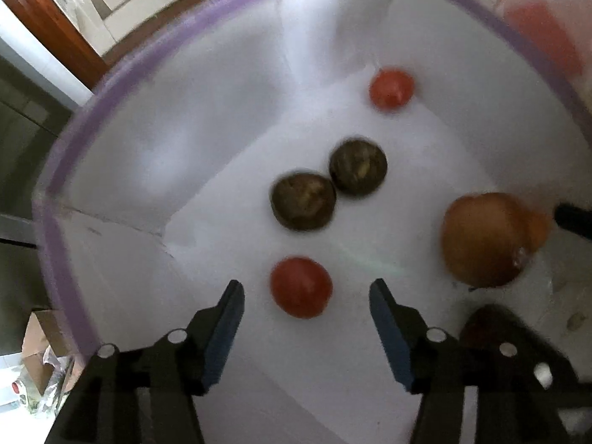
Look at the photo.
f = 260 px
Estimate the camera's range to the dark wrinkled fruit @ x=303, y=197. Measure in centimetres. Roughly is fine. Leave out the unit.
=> 17
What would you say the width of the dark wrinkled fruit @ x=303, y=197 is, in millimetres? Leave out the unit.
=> 43
